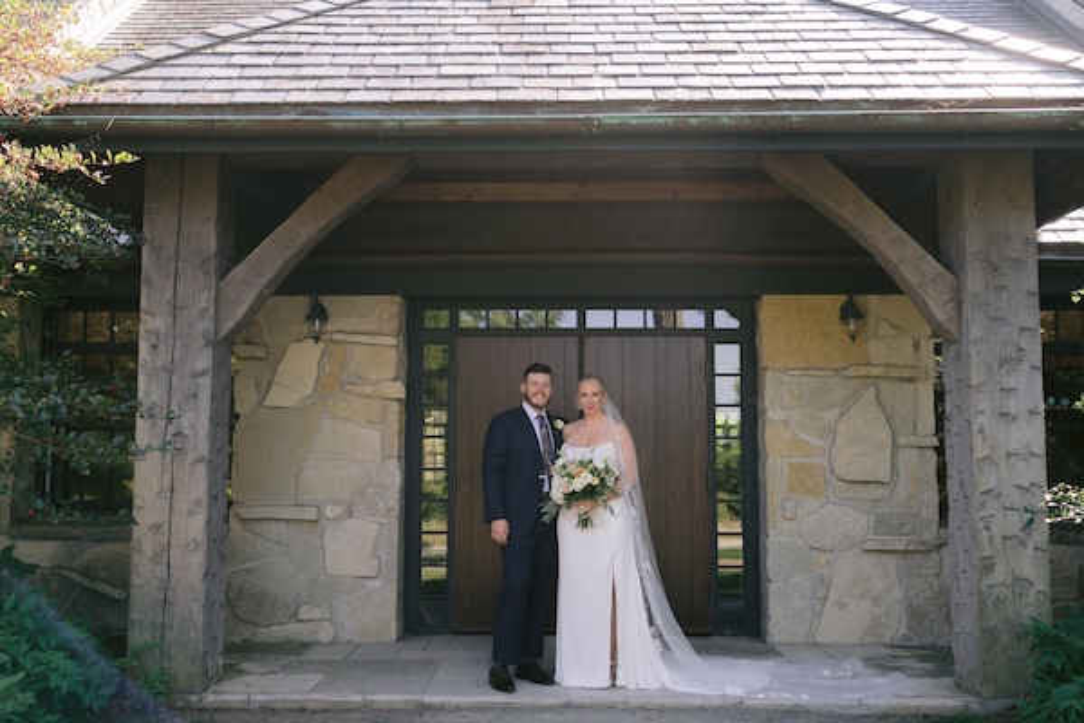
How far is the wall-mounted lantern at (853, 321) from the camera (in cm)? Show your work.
Edge pixels: (848, 295), (853, 342)
True size ≈ 32.0 cm
Apparent size = √((853 - 848)² + (342 - 295)²) = 47 px
Focal length ≈ 910 px
Distance from the camera = focal length × true size / apparent size = 910 × 32.0 / 47 = 619.6 cm
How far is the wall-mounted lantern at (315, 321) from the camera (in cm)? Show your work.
Edge pixels: (315, 295), (315, 342)
True size ≈ 32.0 cm
Apparent size = 342 - 295 = 47 px
Distance from the camera = focal length × true size / apparent size = 910 × 32.0 / 47 = 619.6 cm
